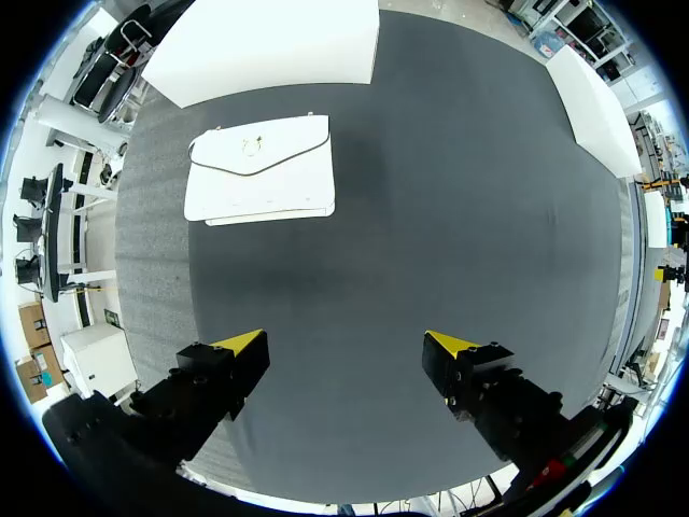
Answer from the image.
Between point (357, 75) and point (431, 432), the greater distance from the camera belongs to point (431, 432).
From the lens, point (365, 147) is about 312 mm away.
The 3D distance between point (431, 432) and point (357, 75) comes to 652 mm.
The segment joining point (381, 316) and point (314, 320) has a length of 97 mm.
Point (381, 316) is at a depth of 320 mm.
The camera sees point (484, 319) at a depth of 319 mm.
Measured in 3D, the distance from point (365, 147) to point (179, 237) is 345 mm.
